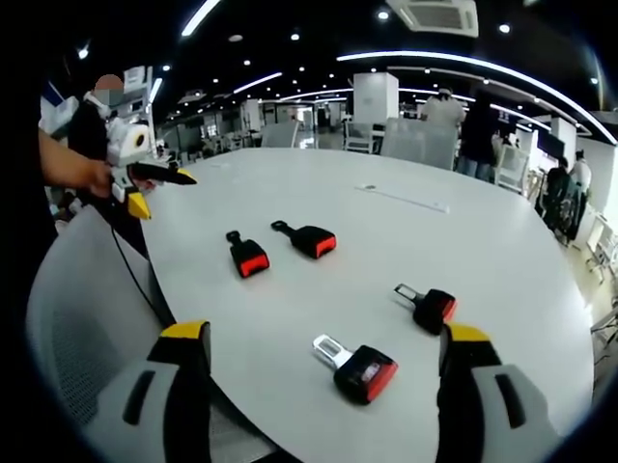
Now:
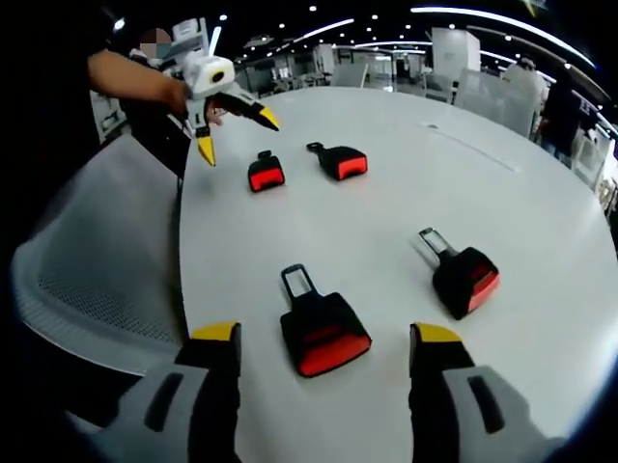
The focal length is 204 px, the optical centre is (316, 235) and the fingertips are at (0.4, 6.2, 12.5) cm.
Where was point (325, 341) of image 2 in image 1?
[372, 374]
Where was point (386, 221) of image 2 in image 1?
[366, 286]
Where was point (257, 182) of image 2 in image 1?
[246, 269]
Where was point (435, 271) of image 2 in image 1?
[414, 312]
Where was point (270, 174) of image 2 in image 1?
[257, 260]
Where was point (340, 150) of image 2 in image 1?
[309, 231]
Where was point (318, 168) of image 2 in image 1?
[291, 248]
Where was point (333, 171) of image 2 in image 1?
[309, 250]
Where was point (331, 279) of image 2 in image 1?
[347, 337]
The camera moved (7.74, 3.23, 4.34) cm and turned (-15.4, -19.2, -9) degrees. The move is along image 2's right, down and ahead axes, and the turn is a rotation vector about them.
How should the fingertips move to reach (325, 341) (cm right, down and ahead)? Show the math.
Match in image 1: (372, 374)
Lens distortion: noticeable, but triangulation still works here
Without the rotation = (372, 374) rotated by (15.4, 19.2, 9) degrees = (421, 329)
Parallax in x = 421 − 325 = 96 px
Pixels from centre = 421 − 316 = 105 px
Depth = (focal length × move right − pixels from centre × move ahead) / parallax = (204 × 7.74 − 105 × 4.34) / 96 = (1578.96 − 455.7) / 96 = 1123.26 / 96 = 11.7 cm
Right of the camera ≈ 0.6 cm
Down from the camera ≈ 6.7 cm
Offset = (right, down, depth) − fingertips = (0.6, 6.7, 11.7) − (0.4, 6.2, 12.5) = (0.2, 0.5, -0.8) cm
Between the fingers? yes
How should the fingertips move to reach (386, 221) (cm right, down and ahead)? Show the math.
Match in image 1: (366, 286)
Lens distortion: small
Without the rotation = (366, 286) rotated by (15.4, 19.2, 9) degrees = (439, 247)
Parallax in x = 439 − 386 = 53 px
Pixels from centre = 439 − 316 = 123 px
Depth = (focal length × move right − pixels from centre × move ahead) / parallax = (204 × 7.74 − 123 × 4.34) / 53 = (1578.96 − 533.82) / 53 = 1045.14 / 53 = 19.7 cm
Right of the camera ≈ 7.1 cm
Down from the camera ≈ -1.5 cm
Offset = (right, down, depth) − fingertips = (7.1, -1.5, 19.7) − (0.4, 6.2, 12.5) = (6.7, -7.7, 7.2) cm
Between the fingers? no
